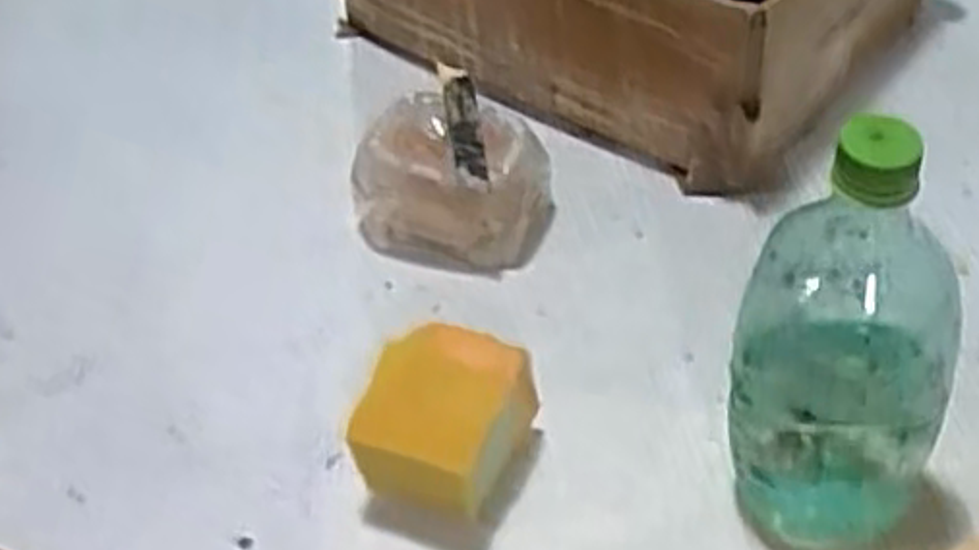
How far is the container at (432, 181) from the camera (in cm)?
67.6
